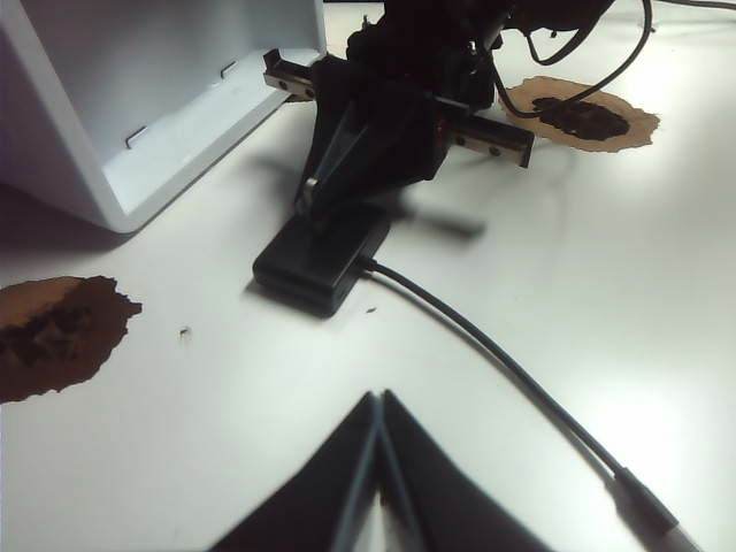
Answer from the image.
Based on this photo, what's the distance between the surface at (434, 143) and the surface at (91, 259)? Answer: Approximately 224 mm.
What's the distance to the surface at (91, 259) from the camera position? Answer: Approximately 329 mm.
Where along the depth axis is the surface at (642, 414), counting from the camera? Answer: Approximately 249 mm.
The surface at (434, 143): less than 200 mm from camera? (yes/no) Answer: No.
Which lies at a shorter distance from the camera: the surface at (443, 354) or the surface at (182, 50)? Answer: The surface at (443, 354).
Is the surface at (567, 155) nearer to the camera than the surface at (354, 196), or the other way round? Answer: The surface at (354, 196).
